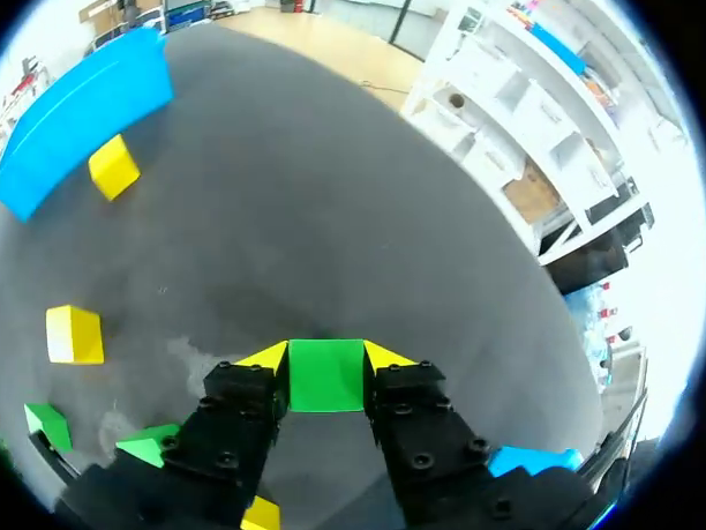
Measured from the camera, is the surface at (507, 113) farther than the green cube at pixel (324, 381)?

yes

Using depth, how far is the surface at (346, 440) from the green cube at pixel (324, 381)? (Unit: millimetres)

46

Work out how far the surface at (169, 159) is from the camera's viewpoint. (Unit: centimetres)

13.2

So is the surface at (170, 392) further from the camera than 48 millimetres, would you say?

yes

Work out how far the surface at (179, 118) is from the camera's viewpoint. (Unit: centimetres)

14.6

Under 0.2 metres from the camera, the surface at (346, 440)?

yes

